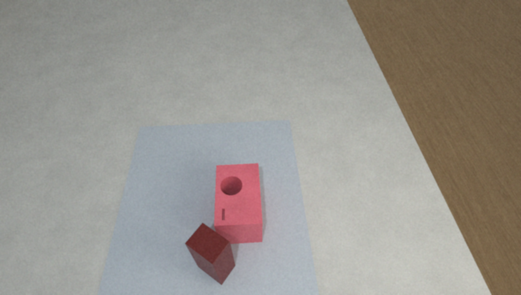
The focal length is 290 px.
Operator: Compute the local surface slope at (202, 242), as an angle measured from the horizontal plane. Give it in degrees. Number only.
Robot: 0
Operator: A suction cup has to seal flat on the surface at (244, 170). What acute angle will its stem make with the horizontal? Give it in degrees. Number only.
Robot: 90
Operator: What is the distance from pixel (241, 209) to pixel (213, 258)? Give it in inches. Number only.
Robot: 4
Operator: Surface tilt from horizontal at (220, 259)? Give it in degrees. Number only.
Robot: 89
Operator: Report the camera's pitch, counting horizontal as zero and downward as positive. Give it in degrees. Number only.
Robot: 52
